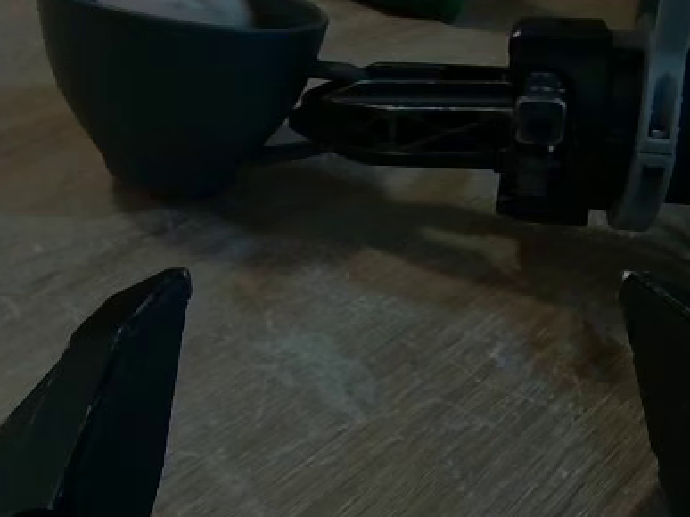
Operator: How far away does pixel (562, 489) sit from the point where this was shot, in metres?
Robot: Approximately 0.185 metres
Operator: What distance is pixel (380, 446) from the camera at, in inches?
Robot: Approximately 7.4 inches
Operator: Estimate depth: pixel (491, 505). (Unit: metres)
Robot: Approximately 0.179 metres
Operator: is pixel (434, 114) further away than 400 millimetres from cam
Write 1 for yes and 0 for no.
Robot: 0
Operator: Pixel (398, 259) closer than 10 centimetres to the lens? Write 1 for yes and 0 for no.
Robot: 0
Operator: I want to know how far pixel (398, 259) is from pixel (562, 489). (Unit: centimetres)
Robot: Approximately 9.4 centimetres
